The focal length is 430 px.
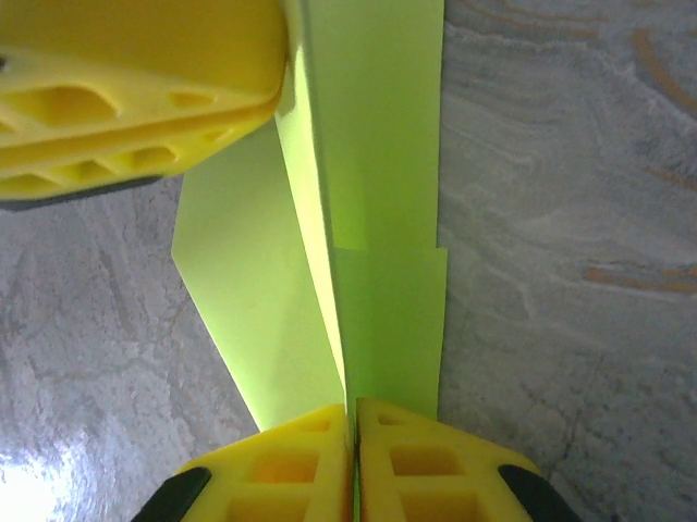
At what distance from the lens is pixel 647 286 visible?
7.6 centimetres

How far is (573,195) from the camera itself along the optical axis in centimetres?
8.5

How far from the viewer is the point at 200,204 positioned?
0.446ft

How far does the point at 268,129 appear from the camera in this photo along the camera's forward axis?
127 millimetres

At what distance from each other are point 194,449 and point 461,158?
0.359 ft

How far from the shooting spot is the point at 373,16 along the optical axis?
0.379 ft

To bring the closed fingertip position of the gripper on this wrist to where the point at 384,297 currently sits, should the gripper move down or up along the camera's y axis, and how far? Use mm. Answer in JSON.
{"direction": "up", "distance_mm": 27}

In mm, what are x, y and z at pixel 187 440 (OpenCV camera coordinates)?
(-48, 53, 126)

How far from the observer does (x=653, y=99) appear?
0.08 meters

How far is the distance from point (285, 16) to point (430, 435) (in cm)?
7.3

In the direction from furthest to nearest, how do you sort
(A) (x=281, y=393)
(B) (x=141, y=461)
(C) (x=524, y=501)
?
(B) (x=141, y=461) > (A) (x=281, y=393) > (C) (x=524, y=501)

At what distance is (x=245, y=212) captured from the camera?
125 mm

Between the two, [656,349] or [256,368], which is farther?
[256,368]

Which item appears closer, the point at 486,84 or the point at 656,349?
the point at 656,349

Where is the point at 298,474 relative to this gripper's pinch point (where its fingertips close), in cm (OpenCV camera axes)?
(-1.0, 0.1, -2.1)

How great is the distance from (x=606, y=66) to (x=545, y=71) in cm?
1.2

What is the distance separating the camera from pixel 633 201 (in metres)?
0.08

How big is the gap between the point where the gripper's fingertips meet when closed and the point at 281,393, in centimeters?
2.4

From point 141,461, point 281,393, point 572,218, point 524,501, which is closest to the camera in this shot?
point 524,501

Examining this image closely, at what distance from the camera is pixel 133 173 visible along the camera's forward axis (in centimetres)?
8.4

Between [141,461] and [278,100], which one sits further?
[141,461]

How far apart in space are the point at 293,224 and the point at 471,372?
60 millimetres

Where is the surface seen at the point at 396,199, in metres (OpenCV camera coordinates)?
(0.012, -0.015, 0.105)

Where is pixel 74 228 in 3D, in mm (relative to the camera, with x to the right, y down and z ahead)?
(-121, -14, 185)

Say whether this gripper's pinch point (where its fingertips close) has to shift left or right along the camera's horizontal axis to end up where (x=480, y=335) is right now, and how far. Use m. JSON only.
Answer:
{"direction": "right", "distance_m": 0.026}

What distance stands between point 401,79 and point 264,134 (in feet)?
0.14

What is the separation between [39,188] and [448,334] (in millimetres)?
88
